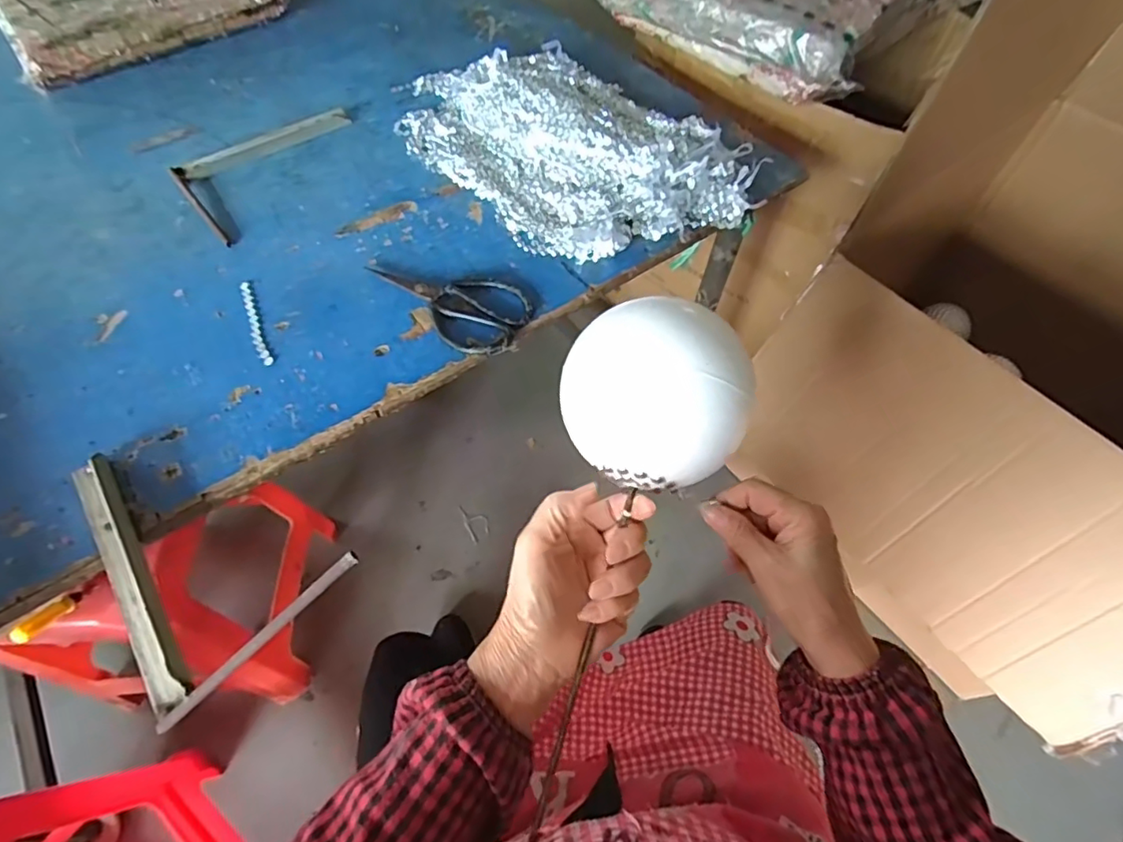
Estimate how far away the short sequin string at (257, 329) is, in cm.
56.2
